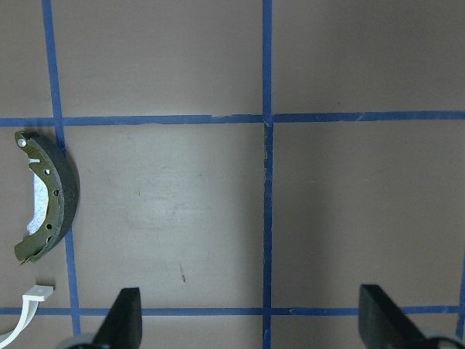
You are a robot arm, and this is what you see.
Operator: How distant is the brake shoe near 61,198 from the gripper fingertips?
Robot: 30.3 centimeters
